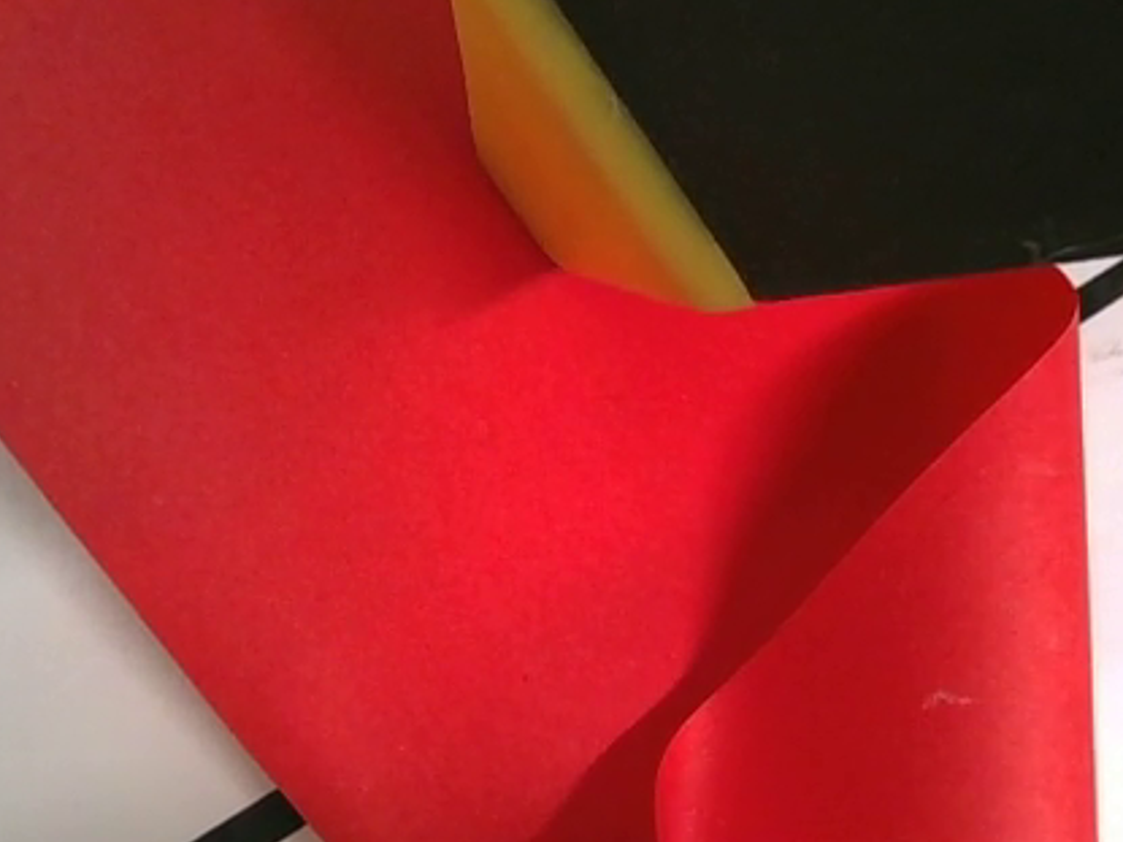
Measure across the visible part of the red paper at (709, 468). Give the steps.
Actual span: about 10.2 cm
Edge pixels: (28, 468), (1078, 468)
Span in the image = 1078 - 28 = 1050 px
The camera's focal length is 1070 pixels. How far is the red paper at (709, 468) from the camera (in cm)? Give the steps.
Distance = focal length * actual span / span in the image = 1070 * 10.2 / 1050 = 10.4 cm
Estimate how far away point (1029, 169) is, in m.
0.063
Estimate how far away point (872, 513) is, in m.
0.110
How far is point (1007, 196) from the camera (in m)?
0.065
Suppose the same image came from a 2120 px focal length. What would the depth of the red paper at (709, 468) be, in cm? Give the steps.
Distance = focal length * actual span / span in the image = 2120 * 10.2 / 1050 = 20.6 cm
